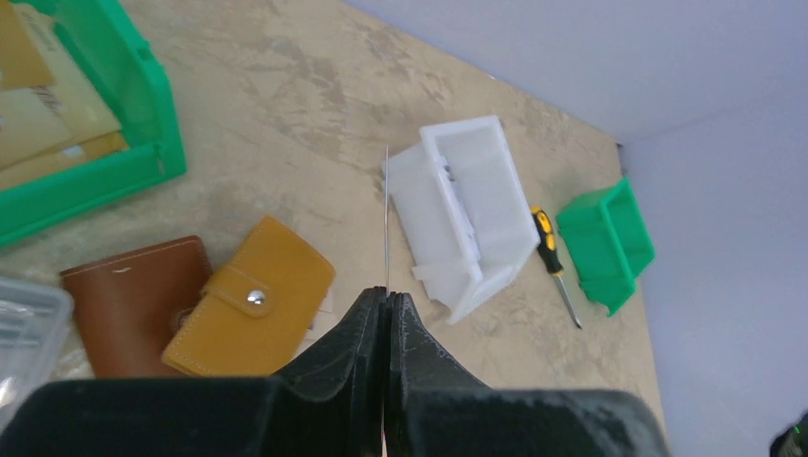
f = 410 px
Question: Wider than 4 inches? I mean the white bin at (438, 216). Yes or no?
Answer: Yes.

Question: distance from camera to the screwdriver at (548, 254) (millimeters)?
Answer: About 562 millimeters.

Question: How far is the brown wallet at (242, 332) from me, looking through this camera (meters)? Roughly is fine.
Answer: About 0.25 meters.

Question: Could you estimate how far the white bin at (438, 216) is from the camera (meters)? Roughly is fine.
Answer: About 0.37 meters.

